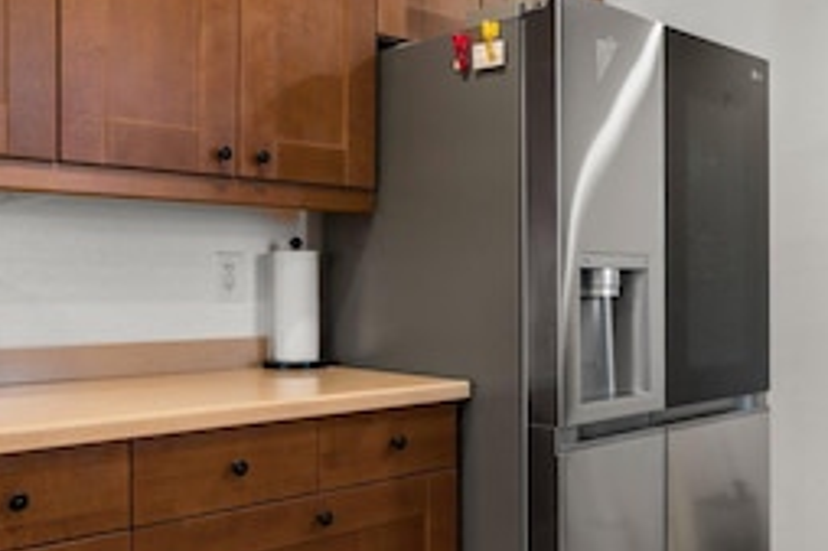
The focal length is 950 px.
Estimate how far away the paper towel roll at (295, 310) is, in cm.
249.0
